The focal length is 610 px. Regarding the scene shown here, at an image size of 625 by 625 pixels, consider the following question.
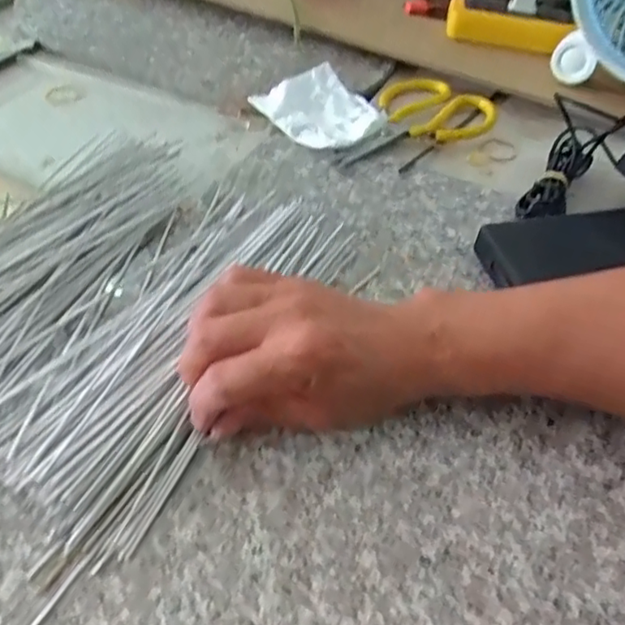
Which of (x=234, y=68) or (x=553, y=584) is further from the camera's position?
(x=234, y=68)

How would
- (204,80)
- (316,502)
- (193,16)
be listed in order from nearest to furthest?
(316,502)
(204,80)
(193,16)

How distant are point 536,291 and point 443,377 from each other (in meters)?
0.072

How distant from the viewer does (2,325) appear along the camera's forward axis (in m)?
0.364

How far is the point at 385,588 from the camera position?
28.3 cm

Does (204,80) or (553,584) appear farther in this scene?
(204,80)

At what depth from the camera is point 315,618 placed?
0.273 metres

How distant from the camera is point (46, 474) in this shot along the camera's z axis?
0.291 m

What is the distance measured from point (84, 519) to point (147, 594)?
0.152ft

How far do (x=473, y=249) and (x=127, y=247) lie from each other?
0.800 ft

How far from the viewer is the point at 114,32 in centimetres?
67.1

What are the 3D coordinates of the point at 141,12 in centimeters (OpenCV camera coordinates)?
(-19.6, -34.5, 69.7)

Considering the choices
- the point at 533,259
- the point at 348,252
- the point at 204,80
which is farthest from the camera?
the point at 204,80

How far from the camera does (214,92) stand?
0.590 meters

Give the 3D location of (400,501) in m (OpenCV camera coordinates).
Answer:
(0.045, 0.097, 0.313)

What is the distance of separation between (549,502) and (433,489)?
2.42 inches

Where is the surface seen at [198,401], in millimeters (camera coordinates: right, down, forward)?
(-56, 44, 297)

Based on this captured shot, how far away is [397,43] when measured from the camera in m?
0.751

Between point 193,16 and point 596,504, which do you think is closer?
point 596,504

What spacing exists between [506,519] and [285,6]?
59.8cm

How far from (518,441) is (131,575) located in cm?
21.3

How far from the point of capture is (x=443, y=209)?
18.91 inches

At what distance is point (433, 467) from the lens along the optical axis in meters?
0.326
